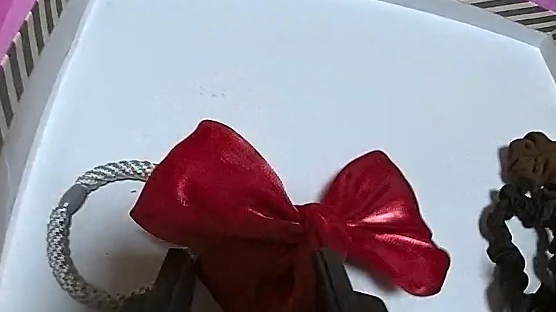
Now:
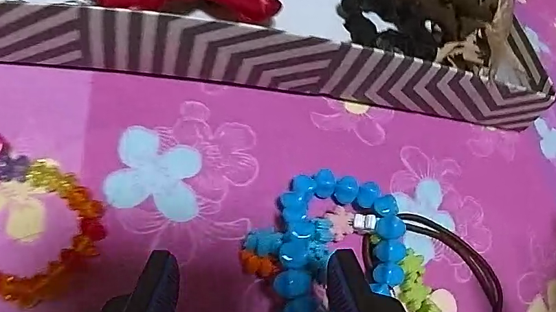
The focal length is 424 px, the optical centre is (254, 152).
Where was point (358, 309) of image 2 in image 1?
on the gripper
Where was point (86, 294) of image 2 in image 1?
out of view
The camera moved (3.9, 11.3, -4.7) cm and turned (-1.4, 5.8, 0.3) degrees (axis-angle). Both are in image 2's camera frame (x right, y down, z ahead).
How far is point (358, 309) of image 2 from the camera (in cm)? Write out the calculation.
Same point in image 1: it moves with the camera, so can't triangulate
Depth by eye: about 8.7 cm
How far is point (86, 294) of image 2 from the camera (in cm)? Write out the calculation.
Same point in image 1: out of view, so can't triangulate
Depth by eye: about 12.6 cm
